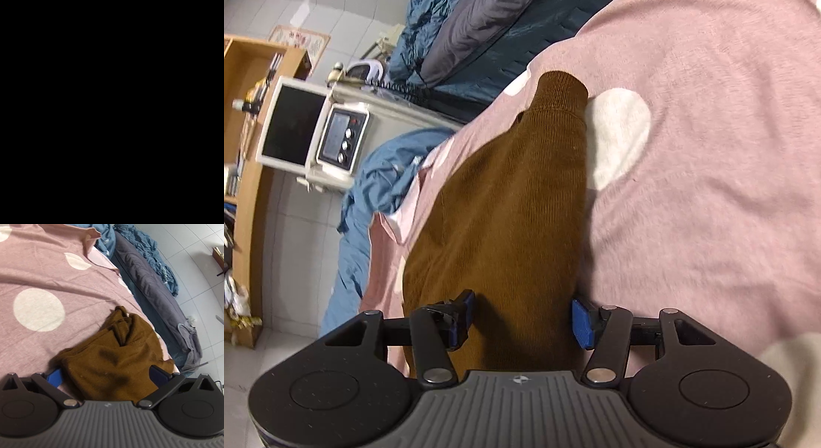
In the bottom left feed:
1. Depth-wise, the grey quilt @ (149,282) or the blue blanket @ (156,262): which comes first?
The grey quilt.
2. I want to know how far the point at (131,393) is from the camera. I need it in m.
Roughly 0.168 m.
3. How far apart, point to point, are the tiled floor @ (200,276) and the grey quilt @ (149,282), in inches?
Roughly 36.1 in.
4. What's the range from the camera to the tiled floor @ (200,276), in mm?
Roughly 1133 mm.
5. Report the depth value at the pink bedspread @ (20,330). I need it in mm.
Roughly 111 mm.
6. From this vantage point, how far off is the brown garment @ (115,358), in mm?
Roughly 170 mm.
